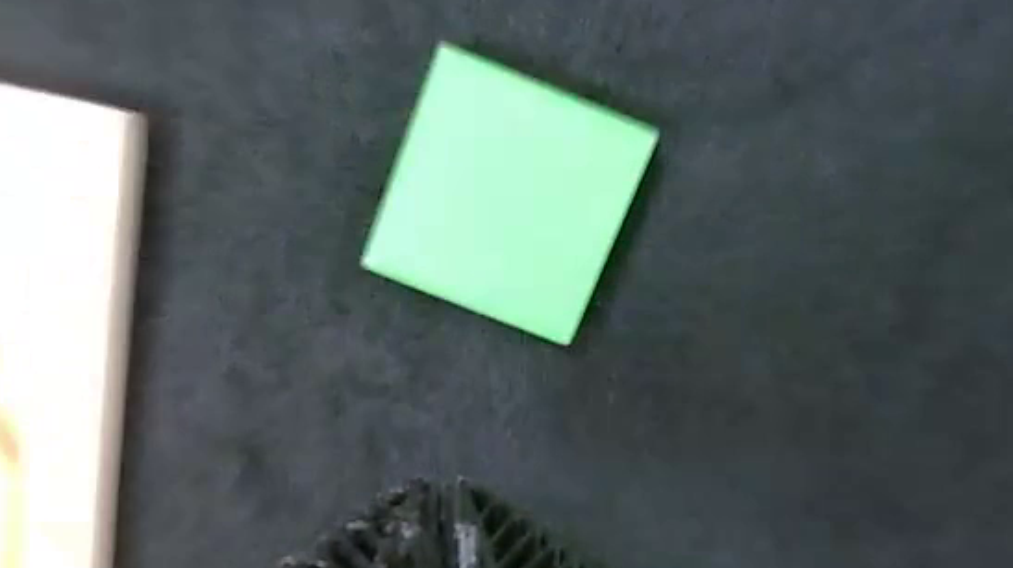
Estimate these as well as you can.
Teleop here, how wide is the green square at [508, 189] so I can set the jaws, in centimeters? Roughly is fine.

4

